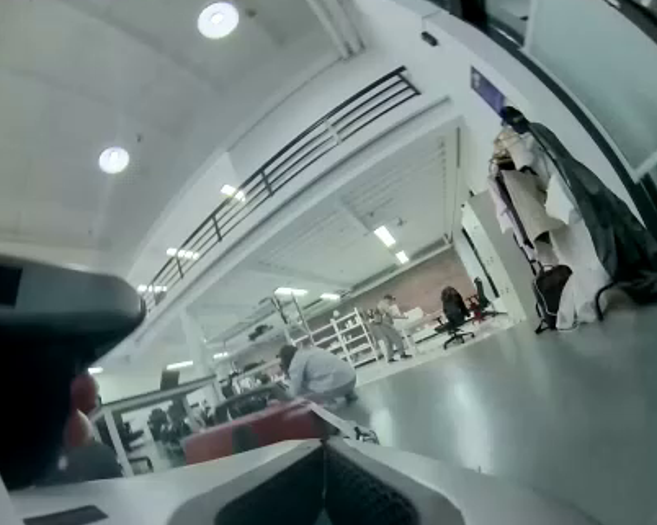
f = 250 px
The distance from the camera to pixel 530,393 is 0.8 meters.
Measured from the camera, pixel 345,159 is 3.2 meters away.
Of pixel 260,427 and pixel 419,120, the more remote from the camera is pixel 419,120.
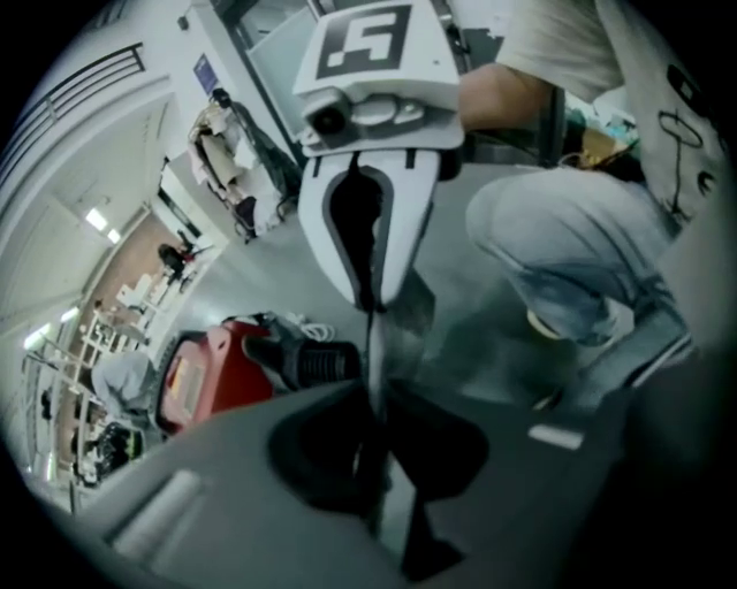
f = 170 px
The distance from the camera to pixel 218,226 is 2.2 meters.
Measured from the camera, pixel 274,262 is 1.2 meters away.
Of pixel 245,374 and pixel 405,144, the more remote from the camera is pixel 245,374.
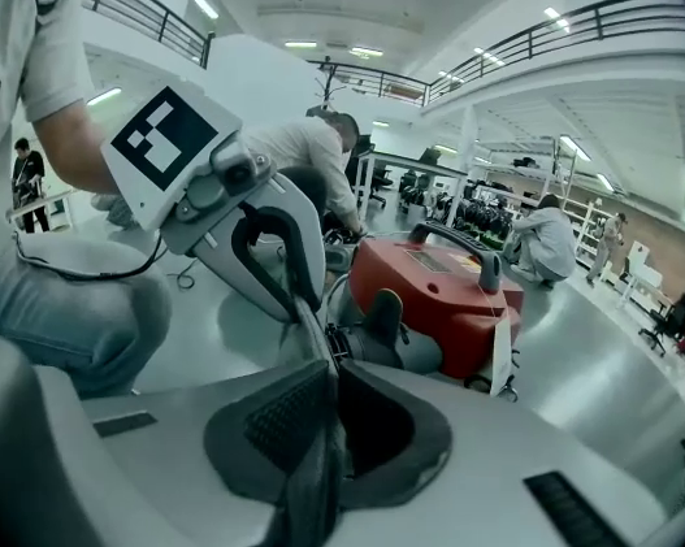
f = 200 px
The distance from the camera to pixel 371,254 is 0.2 meters.
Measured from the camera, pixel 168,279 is 0.8 meters away.
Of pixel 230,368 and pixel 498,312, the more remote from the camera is pixel 230,368.
